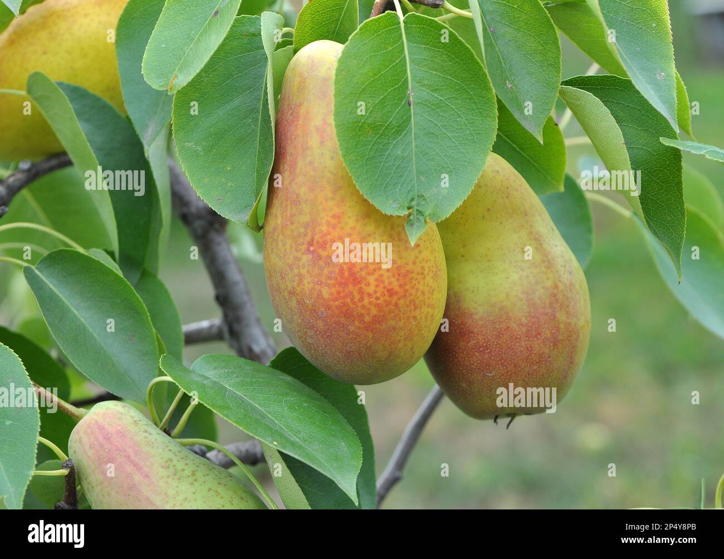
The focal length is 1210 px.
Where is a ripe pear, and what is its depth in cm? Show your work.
Position in the image: (321, 235)
Edges: (289, 64), (382, 379)
Size in pixels = √((382 - 289)² + (379 - 64)²) = 328 px
True size ≈ 11.1 cm
Distance from the camera = focal length · true size / size in pixels = 1210 · 11.1 / 328 = 40.9 cm
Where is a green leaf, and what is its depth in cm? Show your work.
Position in the image: (412, 117)
Edges: (395, 14), (424, 229)
Size in pixels = √((424 - 395)² + (229 - 14)²) = 217 px
True size ≈ 7.1 cm
Distance from the camera = focal length · true size / size in pixels = 1210 · 7.1 / 217 = 39.6 cm
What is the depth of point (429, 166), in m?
0.397
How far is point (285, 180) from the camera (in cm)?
41.4
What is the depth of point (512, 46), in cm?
41.4
